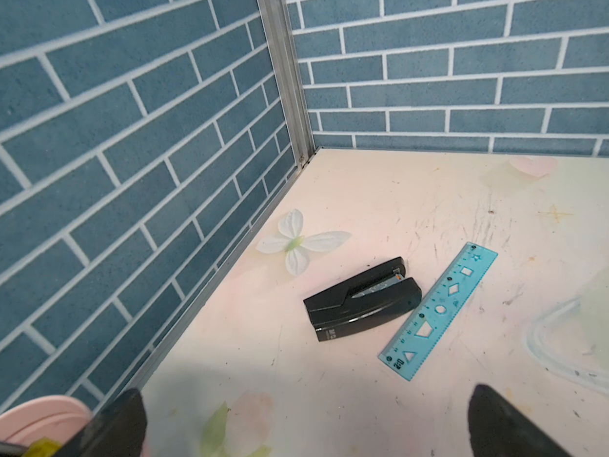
1. what depth is the blue ruler at
Answer in a sentence.
The estimated depth of the blue ruler from the camera is 11.5 inches.
2. What's the real length of the black stapler, longest dimension? Answer in a sentence.
The object referred to as the black stapler is roughly 3.9 inches long.
